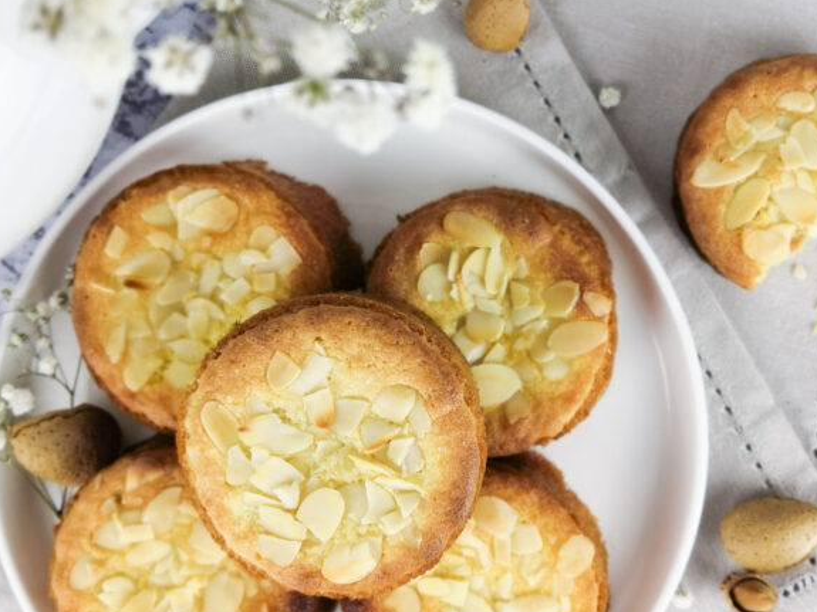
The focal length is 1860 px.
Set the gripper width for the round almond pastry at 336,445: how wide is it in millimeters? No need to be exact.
That'd be about 77 millimetres.

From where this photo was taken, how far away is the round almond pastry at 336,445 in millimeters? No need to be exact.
Approximately 479 millimetres.

